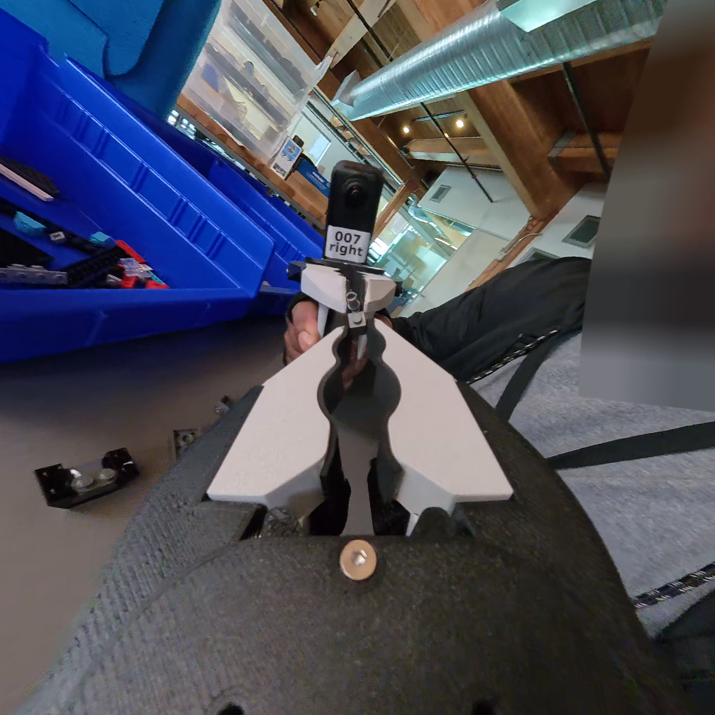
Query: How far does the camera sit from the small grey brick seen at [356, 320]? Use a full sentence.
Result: The distance from the camera to the small grey brick seen at [356, 320] is 5.6in.
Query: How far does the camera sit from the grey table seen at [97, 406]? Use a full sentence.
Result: The distance from the camera to the grey table seen at [97, 406] is 6.3in.
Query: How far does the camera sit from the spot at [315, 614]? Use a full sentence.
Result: The distance from the camera to the spot at [315, 614] is 1.7in.
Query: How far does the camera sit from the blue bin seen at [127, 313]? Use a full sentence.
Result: The distance from the camera to the blue bin seen at [127, 313] is 6.4in.
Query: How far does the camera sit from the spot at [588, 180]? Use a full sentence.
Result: The distance from the camera to the spot at [588, 180] is 148.7in.
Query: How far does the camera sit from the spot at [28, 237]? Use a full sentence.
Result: The distance from the camera to the spot at [28, 237] is 8.5in.
